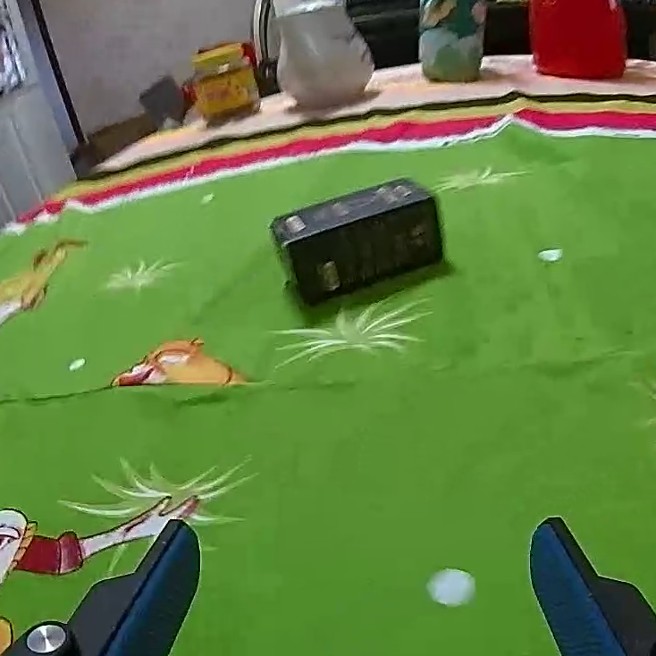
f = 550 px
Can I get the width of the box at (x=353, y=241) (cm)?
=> ~5.0 cm
